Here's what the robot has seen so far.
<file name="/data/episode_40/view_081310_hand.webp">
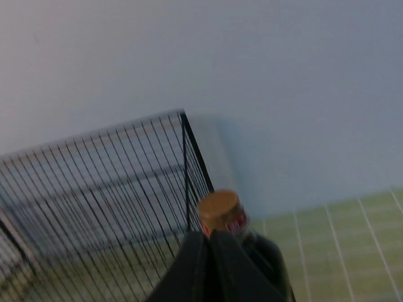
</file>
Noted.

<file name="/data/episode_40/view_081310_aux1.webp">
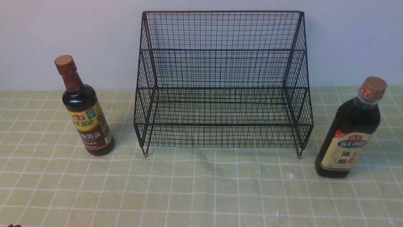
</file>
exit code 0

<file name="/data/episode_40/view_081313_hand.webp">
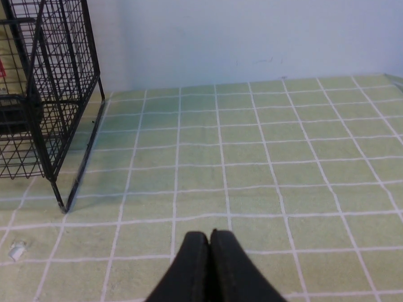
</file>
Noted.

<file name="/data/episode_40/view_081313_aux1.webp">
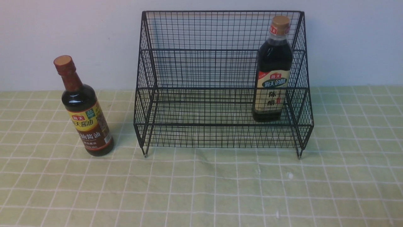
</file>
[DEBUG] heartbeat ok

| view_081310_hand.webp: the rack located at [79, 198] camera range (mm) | 643 |
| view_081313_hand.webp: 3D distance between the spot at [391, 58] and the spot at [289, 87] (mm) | 148 |
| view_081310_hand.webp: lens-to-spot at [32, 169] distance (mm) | 615 |
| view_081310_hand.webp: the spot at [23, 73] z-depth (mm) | 536 |
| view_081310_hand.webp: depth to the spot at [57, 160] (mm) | 608 |
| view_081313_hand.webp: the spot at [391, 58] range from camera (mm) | 583 |
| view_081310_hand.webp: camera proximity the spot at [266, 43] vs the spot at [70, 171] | spot at [266, 43] |
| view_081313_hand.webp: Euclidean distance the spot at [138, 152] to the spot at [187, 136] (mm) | 63 |
